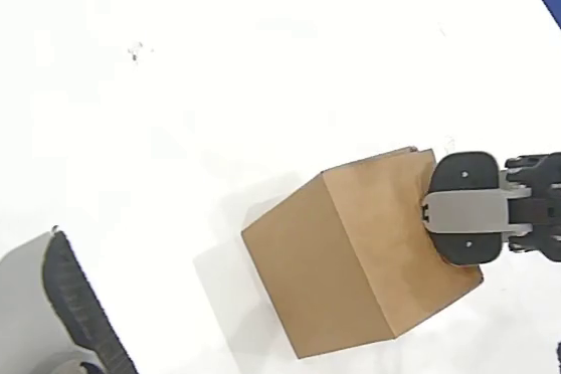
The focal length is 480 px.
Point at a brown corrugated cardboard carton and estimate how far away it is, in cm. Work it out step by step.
Pixel: (344, 255)
Edges: (328, 170), (394, 336)
Span in the image = √((394 − 328)² + (336 − 170)²) = 179 px
True span ≈ 8.0 cm
Depth = focal length × true span / span in the image = 480 × 8.0 / 179 = 21.5 cm
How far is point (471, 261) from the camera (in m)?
0.23
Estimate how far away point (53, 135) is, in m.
0.22
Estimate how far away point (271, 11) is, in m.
0.34
